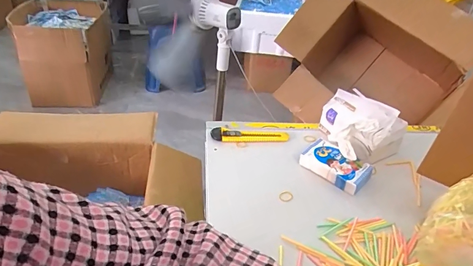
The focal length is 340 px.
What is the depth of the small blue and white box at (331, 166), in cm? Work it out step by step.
Endpoints: (305, 149), (366, 182)
Physical size ≈ 11.9 cm
Size in the image = √((366 − 305)² + (182 − 149)²) = 69 px
Distance = focal length × physical size ÷ size in the image = 340 × 11.9 ÷ 69 = 58.6 cm
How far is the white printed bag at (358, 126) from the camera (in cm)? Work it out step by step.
Endpoints: (322, 108), (399, 147)
Physical size ≈ 15.4 cm
Size in the image = √((399 − 322)² + (147 − 108)²) = 86 px
Distance = focal length × physical size ÷ size in the image = 340 × 15.4 ÷ 86 = 60.9 cm
